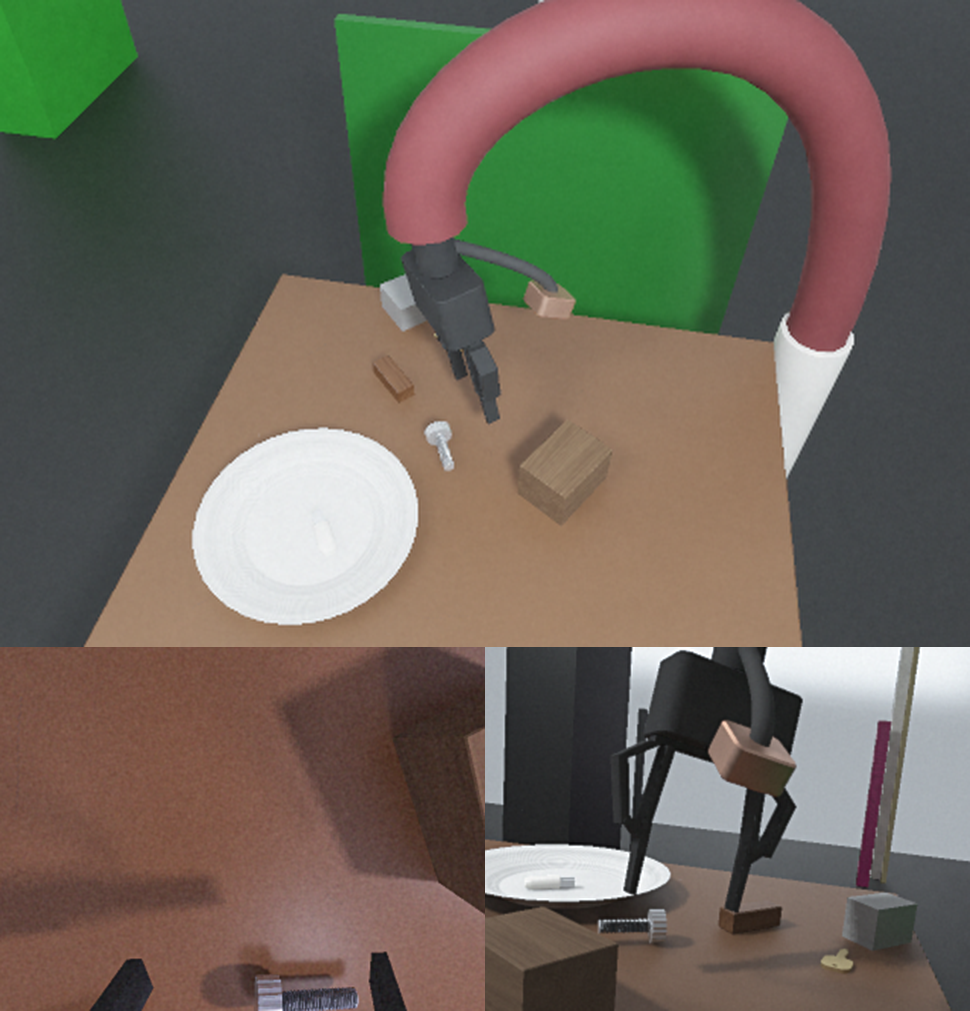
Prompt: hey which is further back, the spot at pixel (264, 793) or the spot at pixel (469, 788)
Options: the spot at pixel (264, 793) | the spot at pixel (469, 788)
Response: the spot at pixel (264, 793)

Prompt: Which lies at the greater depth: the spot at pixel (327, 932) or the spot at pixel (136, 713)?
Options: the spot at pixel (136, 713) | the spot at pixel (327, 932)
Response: the spot at pixel (327, 932)

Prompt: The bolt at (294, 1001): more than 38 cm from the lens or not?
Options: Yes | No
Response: No

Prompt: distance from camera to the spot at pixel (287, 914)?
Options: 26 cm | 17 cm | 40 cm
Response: 17 cm

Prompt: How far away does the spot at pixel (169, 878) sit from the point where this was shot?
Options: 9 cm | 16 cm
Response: 16 cm

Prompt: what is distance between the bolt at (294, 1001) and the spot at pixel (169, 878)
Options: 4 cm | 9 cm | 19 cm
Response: 9 cm

